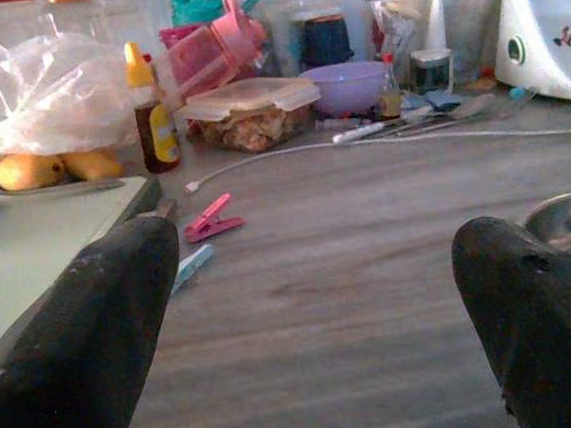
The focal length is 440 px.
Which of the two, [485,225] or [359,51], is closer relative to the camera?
[485,225]

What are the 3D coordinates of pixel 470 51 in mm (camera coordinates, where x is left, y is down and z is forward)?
(-304, -267, 716)

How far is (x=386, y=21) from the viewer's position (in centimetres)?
68.1

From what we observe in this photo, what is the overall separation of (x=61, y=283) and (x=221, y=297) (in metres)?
0.226

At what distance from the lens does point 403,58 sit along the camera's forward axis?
680 millimetres

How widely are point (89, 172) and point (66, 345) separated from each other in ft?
1.567

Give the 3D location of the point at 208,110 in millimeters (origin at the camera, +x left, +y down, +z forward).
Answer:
(90, -120, 515)

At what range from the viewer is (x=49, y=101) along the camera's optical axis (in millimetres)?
462

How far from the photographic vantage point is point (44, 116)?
1.499 feet

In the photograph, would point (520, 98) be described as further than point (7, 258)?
Yes

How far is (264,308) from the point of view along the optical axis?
10.69 inches

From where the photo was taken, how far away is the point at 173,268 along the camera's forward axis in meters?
0.099

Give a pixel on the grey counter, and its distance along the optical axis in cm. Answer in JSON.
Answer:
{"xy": [375, 313], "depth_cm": 25.2}

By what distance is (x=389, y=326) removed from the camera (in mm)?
242

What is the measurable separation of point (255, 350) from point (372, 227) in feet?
0.472

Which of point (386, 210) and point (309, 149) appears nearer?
point (386, 210)

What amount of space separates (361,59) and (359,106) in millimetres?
176

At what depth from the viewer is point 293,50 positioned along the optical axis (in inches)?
28.55
